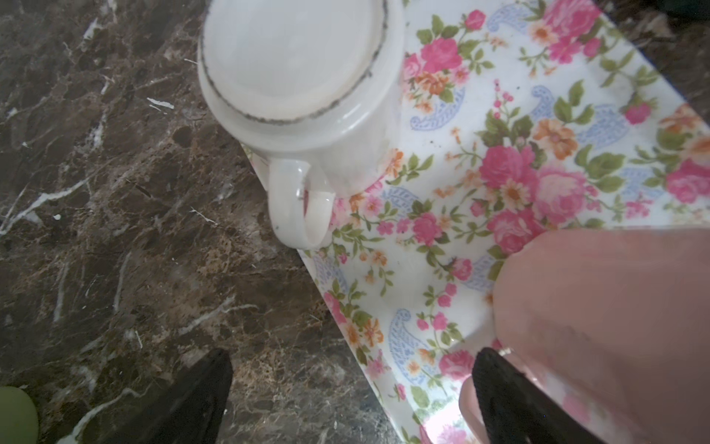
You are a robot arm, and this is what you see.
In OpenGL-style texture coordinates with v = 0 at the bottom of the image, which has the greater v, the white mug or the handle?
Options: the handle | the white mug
the white mug
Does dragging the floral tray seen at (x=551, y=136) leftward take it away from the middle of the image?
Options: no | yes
no
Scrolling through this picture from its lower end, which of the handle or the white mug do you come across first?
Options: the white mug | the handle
the handle
